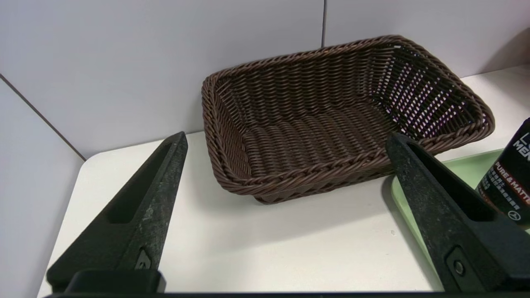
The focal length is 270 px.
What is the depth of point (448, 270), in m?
0.079
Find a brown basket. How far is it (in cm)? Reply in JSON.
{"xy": [304, 110], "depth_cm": 41.9}
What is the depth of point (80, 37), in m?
0.307
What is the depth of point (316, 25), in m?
0.350
